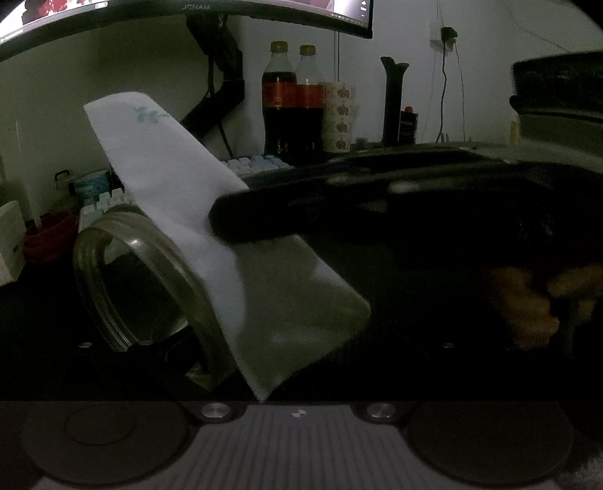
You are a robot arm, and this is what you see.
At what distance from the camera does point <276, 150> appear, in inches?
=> 19
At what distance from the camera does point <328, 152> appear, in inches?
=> 23
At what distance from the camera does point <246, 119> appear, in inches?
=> 22
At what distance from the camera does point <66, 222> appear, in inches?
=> 10
